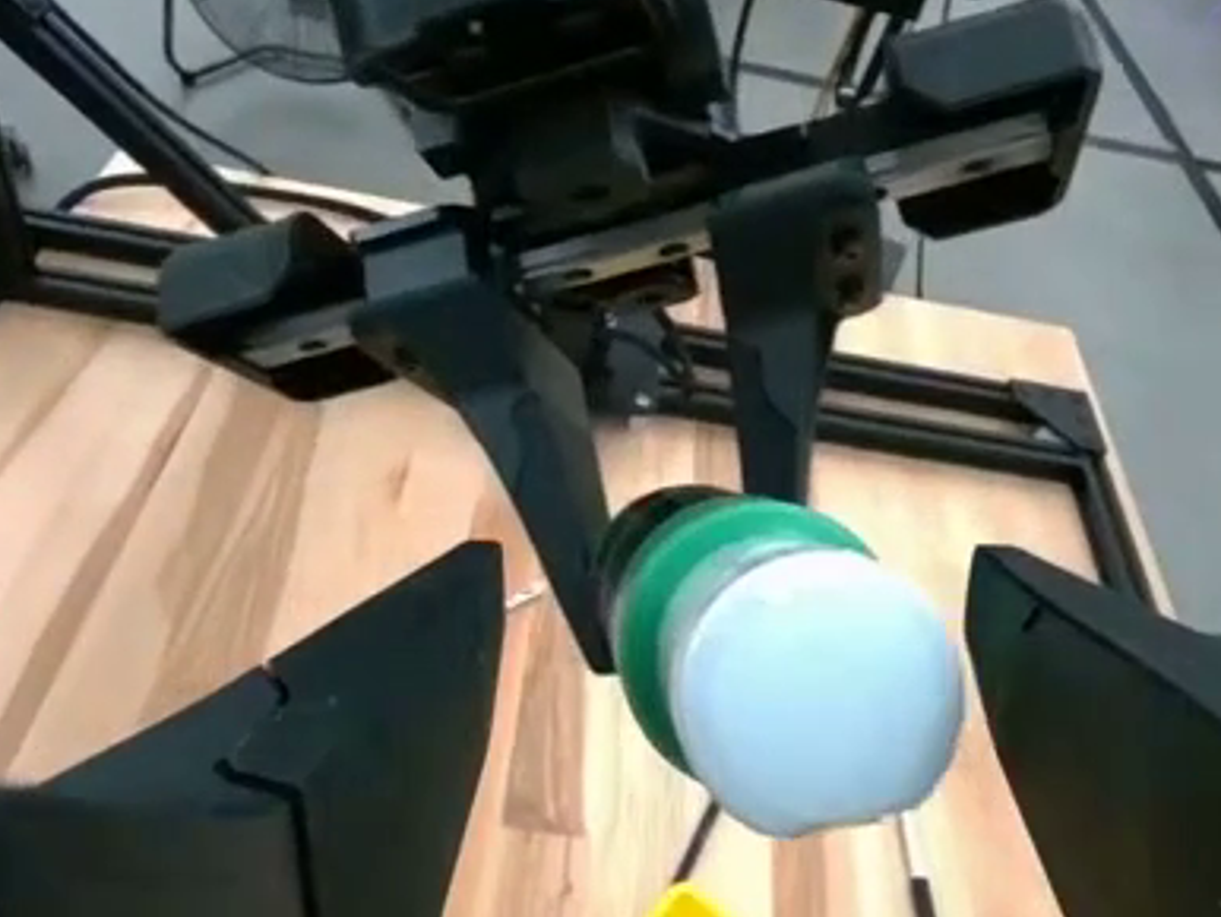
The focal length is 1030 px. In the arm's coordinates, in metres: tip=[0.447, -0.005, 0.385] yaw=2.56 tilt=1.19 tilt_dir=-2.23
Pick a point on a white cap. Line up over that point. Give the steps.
White cap: pixel (817, 671)
Going straight down, the gripper lands at: (741, 583)
Gap right in the image: about 0.005 m
Gap up in the image: about -0.013 m
Image right, in the arm's axes = (cos(yaw), sin(yaw)) = (cos(2.56), sin(2.56)) = (-0.836, 0.549)
Image up, in the arm's axes = (-sin(yaw), cos(yaw)) = (-0.549, -0.836)
Move = gap right * image right + gap up * image up = 0.005 * (-0.836, 0.549) + (-0.013) * (-0.549, -0.836) = (0.003, 0.014) m
Goal = tip + move = (0.447, -0.005) + (0.003, 0.014) = (0.450, 0.009) m
Distance to move = sqrt(0.003^2 + 0.014^2) = 0.014 m
Lined up to begin with (within 0.02 m)? 0.014 < 0.02, so yes
